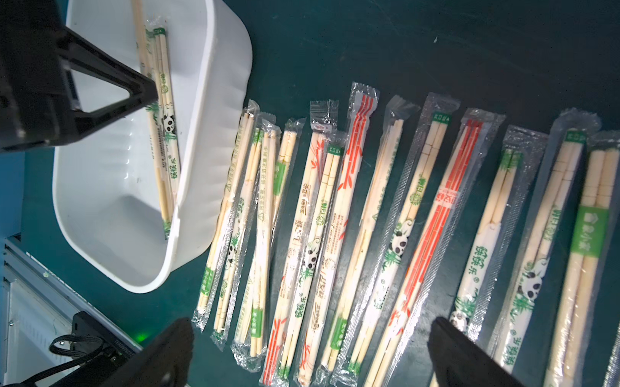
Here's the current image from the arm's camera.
1. What's the depth of the spot at pixel [48, 284] in this frame?
38.2 cm
2. The spot at pixel [302, 242] is how far from the camera?
22.2 cm
3. Let me know the depth of the spot at pixel [255, 243].
23.8 cm
